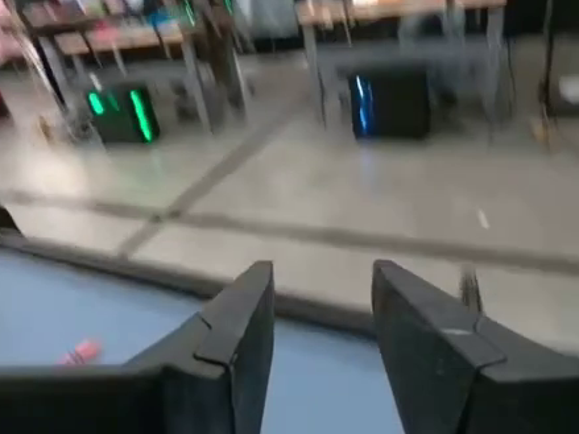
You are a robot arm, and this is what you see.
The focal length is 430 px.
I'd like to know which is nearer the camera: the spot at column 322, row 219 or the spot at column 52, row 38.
The spot at column 322, row 219.
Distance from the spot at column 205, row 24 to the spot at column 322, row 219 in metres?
About 2.29 m.
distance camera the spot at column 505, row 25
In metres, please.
About 2.63 m.
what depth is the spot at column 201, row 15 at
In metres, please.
About 3.41 m.
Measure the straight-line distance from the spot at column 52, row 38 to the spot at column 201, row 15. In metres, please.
About 1.52 m.
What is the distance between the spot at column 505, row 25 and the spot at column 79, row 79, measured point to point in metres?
About 3.53 m.
